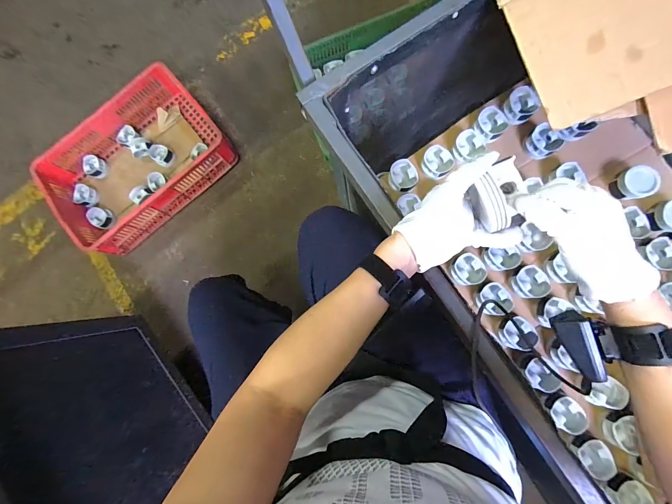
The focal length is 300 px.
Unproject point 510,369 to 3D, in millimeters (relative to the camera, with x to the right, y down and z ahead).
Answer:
(203, 138, 345)

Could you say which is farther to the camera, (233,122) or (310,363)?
(233,122)

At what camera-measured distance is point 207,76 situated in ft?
3.99

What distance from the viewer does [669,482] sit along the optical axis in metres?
0.27

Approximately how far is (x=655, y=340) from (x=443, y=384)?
217 millimetres

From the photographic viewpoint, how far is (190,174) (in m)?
1.05

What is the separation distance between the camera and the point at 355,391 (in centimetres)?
39.3

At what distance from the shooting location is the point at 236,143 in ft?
3.64

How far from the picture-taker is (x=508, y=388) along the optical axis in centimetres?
34.6

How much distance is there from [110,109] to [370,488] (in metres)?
1.40

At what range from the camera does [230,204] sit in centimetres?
110.5

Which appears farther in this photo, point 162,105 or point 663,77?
point 162,105

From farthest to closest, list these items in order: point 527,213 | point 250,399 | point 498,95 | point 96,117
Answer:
1. point 96,117
2. point 498,95
3. point 527,213
4. point 250,399

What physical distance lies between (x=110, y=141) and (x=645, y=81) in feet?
4.96

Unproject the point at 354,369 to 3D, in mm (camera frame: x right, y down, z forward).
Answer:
(29, 183, 459)

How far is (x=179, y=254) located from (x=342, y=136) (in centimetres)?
91.2

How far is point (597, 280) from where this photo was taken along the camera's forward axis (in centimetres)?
28.9

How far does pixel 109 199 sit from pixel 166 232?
0.886 feet

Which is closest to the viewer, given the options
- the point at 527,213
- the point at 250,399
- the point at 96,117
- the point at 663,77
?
the point at 250,399

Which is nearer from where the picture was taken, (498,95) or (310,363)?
(310,363)

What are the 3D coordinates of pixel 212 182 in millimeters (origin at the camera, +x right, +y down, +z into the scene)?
(-465, -263, 1118)

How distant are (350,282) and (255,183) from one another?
2.962 feet

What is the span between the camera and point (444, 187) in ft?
1.10
